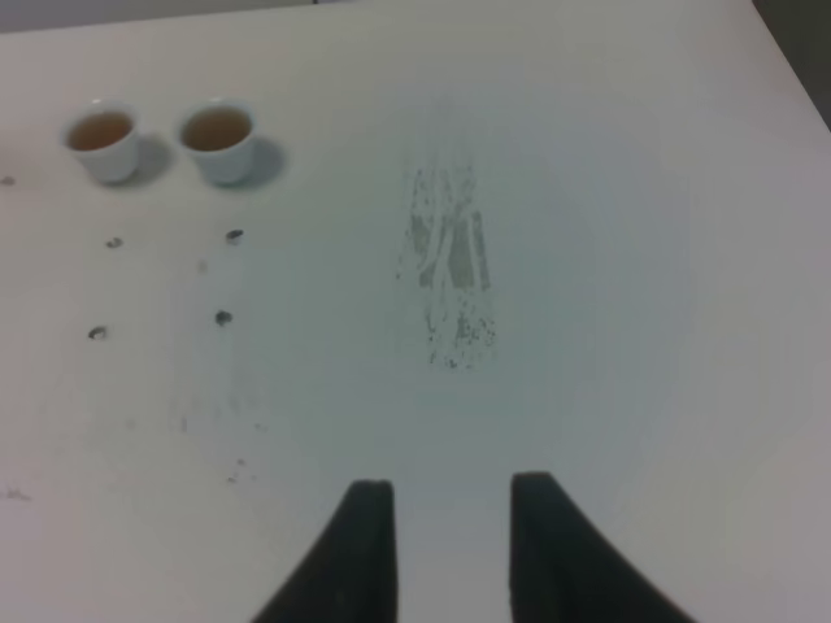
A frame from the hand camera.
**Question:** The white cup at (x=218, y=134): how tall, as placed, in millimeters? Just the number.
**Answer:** 40

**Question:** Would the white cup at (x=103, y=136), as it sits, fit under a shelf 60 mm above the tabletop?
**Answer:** yes

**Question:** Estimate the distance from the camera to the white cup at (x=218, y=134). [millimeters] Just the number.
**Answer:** 525

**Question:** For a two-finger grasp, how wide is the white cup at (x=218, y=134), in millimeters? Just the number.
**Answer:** 48

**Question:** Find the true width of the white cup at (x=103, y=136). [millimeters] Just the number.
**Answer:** 48

